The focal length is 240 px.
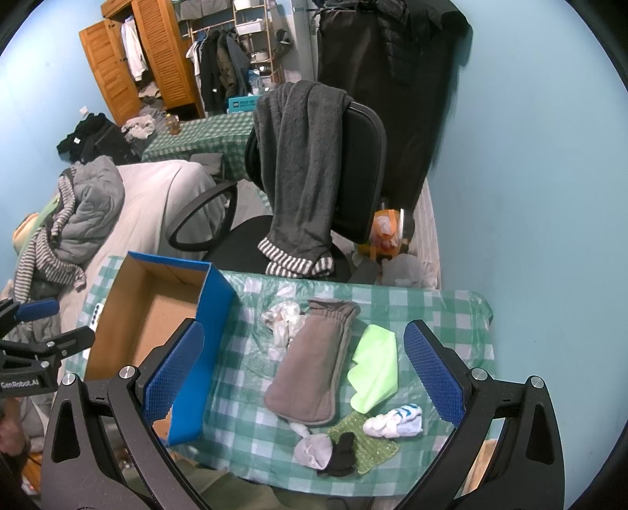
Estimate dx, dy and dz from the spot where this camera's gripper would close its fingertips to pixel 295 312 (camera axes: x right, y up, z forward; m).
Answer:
(-0.014, -0.059, 0.261)

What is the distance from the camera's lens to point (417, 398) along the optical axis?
31.4 cm

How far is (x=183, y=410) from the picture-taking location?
267mm

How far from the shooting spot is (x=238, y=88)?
1644 millimetres

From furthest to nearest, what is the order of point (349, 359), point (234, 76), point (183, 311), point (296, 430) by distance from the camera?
point (234, 76) > point (183, 311) > point (349, 359) > point (296, 430)

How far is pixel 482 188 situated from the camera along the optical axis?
460 mm

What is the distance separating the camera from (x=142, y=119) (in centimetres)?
160.0

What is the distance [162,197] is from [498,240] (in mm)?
1299

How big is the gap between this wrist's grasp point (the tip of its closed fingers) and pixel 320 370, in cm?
22.8

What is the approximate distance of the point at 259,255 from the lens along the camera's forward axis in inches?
30.01

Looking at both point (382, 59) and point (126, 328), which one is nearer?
point (126, 328)

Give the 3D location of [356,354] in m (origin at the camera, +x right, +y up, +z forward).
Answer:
(0.088, -0.167, 0.370)

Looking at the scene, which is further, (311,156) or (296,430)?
(311,156)

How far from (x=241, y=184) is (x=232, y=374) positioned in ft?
5.060

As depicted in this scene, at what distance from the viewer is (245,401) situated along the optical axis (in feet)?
1.124

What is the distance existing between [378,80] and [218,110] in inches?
67.93

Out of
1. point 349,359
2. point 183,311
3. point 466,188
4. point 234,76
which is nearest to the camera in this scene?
point 349,359

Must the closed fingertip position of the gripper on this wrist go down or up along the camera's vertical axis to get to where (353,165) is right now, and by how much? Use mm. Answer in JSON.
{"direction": "up", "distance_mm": 240}

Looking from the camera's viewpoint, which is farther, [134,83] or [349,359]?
[134,83]

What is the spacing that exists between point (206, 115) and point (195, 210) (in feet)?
6.040

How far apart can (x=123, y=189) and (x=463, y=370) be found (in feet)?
5.226

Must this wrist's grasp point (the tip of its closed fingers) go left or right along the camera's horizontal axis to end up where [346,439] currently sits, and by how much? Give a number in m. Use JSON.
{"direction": "right", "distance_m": 0.061}

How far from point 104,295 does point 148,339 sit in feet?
0.729

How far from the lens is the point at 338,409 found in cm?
32.5

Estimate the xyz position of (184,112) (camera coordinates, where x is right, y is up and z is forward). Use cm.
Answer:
(-121.0, 144.6, 194.1)

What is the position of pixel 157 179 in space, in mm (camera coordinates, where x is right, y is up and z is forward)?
(-801, 410, 1116)

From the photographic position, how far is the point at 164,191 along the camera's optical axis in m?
1.045
